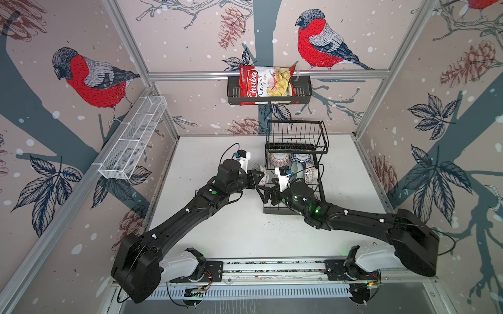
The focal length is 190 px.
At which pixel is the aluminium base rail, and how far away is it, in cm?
(263, 272), 75.9 cm
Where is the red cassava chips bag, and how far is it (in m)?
(254, 81), 0.883 m
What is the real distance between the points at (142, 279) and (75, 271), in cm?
40.2
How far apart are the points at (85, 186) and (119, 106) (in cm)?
35.8
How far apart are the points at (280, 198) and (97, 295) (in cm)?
72.6
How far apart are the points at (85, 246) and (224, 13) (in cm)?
98.9
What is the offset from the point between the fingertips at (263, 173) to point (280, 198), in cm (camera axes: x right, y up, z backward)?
6.1, -8.2, 7.9
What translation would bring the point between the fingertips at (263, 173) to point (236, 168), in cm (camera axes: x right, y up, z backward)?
-9.1, 3.6, 18.1
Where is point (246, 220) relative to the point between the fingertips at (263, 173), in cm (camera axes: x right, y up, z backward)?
-7.8, -23.1, -11.0
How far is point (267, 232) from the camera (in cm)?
85.6
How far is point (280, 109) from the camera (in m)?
1.145
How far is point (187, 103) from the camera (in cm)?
109.2
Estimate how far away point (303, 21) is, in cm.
80.4
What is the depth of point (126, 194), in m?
0.822
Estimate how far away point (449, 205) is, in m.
0.673
